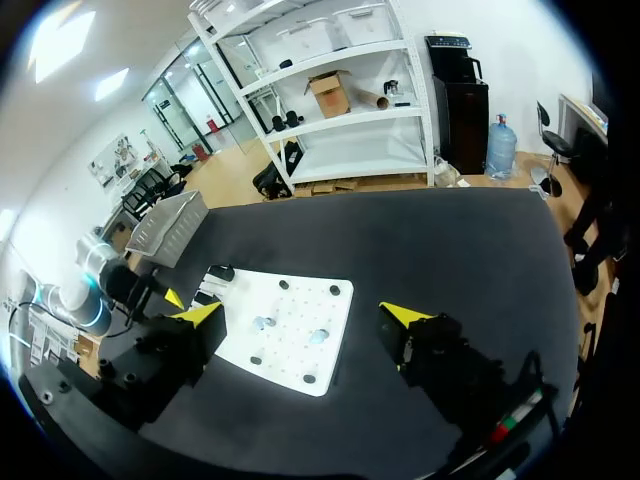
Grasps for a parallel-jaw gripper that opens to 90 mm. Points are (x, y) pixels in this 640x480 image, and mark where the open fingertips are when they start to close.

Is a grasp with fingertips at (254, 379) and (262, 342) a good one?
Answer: Yes

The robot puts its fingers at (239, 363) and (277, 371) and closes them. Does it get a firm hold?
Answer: No

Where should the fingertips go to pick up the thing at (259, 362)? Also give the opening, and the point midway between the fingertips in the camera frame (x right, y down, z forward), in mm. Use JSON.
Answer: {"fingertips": [[256, 371], [259, 351]], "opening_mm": 31, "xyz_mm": [-68, 174, 244]}

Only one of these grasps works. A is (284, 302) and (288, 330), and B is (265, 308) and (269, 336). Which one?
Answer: B

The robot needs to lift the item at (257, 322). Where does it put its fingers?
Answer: [[264, 312], [267, 333]]

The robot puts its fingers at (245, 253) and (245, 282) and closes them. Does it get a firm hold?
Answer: No

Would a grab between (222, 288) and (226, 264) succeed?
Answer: Yes

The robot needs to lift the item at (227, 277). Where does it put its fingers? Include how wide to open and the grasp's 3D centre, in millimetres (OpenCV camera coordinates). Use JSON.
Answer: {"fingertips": [[224, 293], [227, 261]], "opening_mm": 76, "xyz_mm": [-154, 81, 372]}

